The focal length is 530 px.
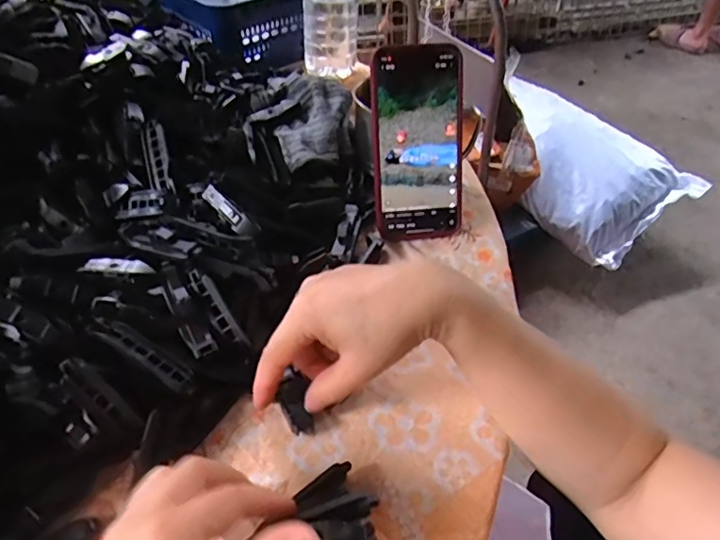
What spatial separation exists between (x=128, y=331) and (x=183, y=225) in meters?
0.09

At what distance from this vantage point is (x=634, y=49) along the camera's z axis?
7.052 ft

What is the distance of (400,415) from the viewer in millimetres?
358

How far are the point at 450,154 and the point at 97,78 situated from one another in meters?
0.30

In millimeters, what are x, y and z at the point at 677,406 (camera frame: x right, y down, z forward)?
(767, 330, 1279)

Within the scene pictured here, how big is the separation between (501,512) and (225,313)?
395 mm

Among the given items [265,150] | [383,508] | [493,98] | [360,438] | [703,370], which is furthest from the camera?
[703,370]

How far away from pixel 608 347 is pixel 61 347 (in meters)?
1.38

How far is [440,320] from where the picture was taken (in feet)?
1.00

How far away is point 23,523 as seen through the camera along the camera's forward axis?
0.29 metres

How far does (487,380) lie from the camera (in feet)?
1.08

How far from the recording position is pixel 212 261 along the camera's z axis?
37.9cm

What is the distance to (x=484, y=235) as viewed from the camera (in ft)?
1.61

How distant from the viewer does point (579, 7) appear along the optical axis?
6.975 feet

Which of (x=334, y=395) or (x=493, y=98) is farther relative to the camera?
(x=493, y=98)

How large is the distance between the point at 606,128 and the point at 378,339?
4.318 ft

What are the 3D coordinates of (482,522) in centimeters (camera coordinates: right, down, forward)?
(7.2, 14.8, 31.1)

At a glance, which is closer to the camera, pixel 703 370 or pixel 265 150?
pixel 265 150

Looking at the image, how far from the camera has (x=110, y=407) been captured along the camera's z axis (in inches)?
12.15

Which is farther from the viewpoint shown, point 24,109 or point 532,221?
point 532,221

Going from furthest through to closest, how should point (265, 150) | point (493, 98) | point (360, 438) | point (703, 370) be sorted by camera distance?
point (703, 370) → point (493, 98) → point (265, 150) → point (360, 438)

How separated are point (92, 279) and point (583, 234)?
1305 mm

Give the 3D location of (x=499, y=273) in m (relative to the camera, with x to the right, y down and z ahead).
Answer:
(0.121, 0.003, 0.461)
